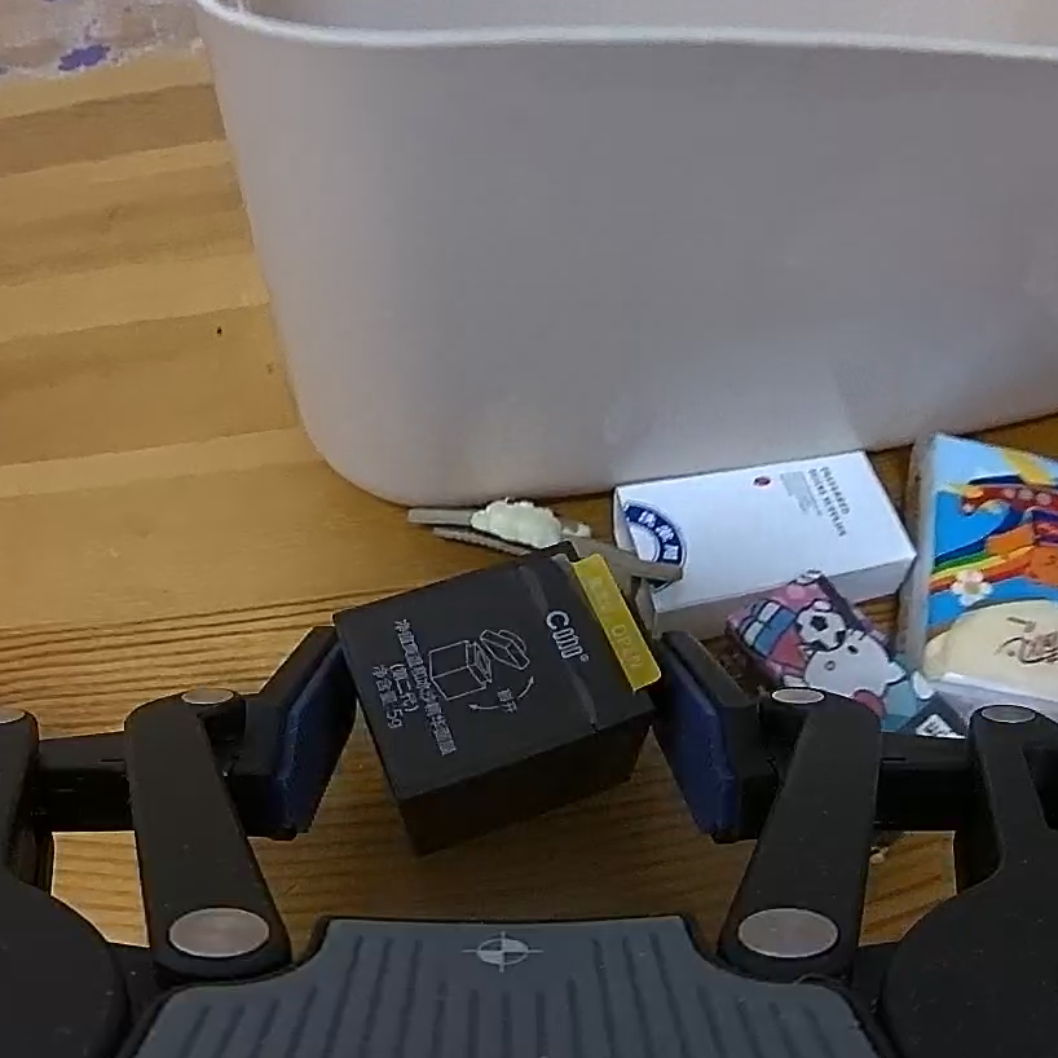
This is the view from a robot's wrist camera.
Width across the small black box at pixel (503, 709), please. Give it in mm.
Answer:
35 mm
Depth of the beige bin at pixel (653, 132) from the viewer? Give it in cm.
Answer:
13.3 cm
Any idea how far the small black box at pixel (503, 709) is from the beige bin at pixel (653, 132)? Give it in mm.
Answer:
83 mm
